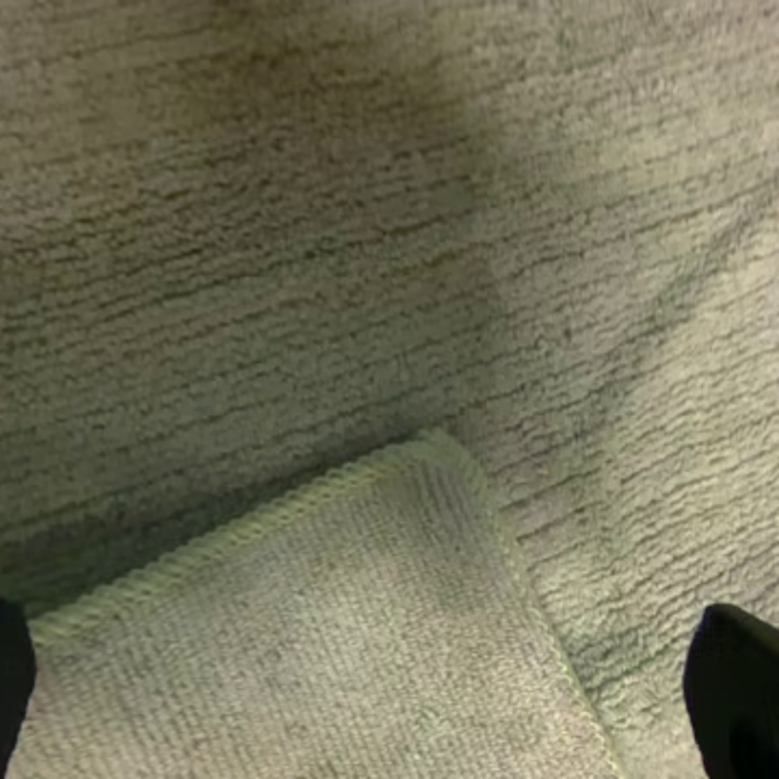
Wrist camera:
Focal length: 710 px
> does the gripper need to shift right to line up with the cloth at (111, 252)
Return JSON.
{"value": false}
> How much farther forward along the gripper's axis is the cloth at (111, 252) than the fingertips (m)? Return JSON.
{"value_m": 0.052}
